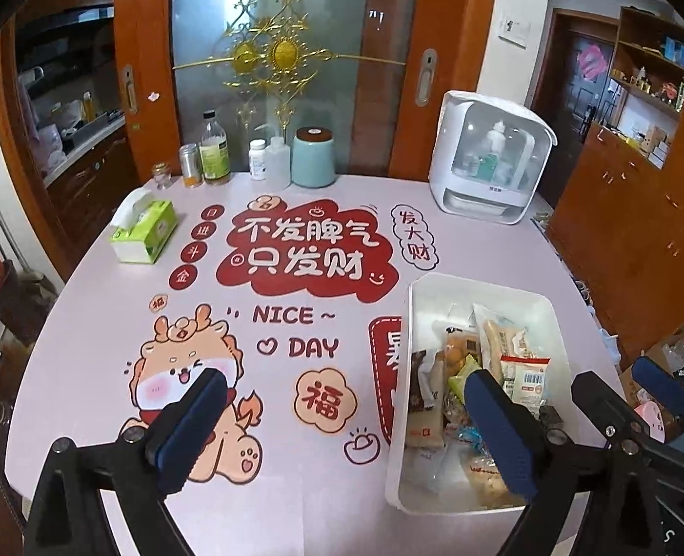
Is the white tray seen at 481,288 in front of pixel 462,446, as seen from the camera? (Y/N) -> N.
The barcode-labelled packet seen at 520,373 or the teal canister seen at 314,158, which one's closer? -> The barcode-labelled packet.
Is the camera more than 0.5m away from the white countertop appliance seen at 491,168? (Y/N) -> Y.
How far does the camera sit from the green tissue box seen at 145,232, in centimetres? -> 47.1cm.
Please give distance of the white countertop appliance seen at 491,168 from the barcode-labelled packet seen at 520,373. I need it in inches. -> 19.6in.
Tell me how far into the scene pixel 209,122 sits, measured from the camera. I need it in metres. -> 0.605m.
